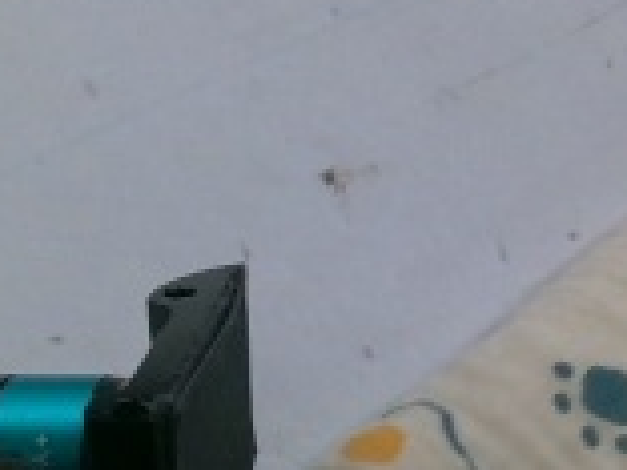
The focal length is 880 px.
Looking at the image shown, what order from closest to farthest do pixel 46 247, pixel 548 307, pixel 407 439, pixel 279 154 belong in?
pixel 407 439, pixel 548 307, pixel 46 247, pixel 279 154

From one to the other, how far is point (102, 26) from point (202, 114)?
3.8cm

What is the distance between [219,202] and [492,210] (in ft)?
0.189

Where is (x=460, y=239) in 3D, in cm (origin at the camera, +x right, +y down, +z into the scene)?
(3.0, 0.1, 17.9)

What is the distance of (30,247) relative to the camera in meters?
0.169

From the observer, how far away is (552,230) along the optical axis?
18.3 cm

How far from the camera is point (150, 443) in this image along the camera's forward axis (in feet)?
0.228

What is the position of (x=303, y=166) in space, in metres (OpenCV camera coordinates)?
(-0.002, -0.014, 0.189)

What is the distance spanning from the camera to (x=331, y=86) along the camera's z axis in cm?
20.7

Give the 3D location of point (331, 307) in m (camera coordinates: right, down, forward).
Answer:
(0.004, 0.014, 0.165)

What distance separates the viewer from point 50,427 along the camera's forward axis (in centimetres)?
7.5

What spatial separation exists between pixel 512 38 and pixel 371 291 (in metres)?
0.093

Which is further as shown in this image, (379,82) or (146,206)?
(379,82)

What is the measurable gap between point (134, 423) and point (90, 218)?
11.0 centimetres

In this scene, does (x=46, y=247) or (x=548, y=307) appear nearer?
(x=548, y=307)

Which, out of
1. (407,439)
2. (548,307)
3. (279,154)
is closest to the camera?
(407,439)

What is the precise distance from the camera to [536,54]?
0.223m

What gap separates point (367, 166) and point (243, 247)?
3.6cm

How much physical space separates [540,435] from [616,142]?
0.100 m

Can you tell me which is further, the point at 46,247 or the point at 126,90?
the point at 126,90

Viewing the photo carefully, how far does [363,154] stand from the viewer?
0.193m

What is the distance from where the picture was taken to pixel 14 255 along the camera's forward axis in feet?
0.548

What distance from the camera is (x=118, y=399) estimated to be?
0.236ft
